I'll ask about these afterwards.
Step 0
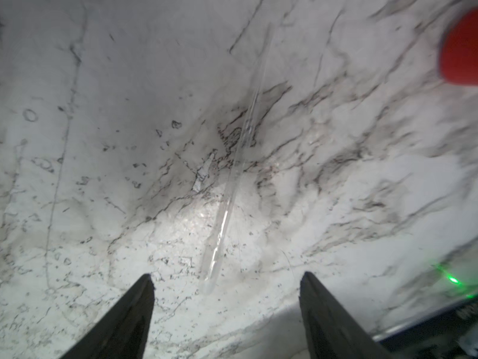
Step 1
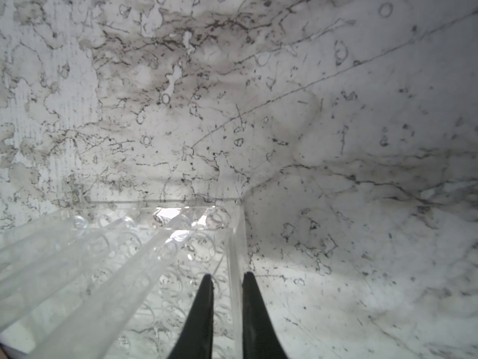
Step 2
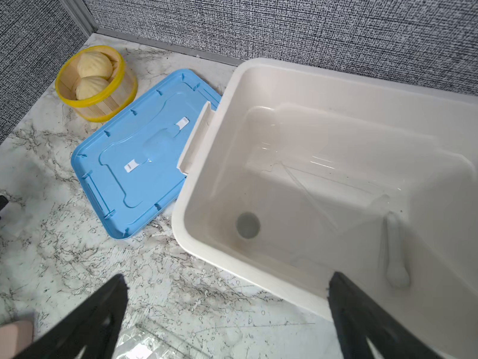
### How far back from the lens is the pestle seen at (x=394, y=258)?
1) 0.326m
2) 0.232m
1)

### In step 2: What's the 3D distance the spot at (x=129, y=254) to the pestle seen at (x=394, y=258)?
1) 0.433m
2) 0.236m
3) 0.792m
1)

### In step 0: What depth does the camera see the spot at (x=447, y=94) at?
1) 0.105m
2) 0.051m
1)

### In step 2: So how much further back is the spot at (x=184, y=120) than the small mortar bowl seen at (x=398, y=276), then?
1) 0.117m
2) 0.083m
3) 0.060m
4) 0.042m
1)

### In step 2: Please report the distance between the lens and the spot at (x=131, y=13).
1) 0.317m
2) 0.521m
2)

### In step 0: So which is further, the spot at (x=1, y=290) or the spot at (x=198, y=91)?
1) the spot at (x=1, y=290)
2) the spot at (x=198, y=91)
1)

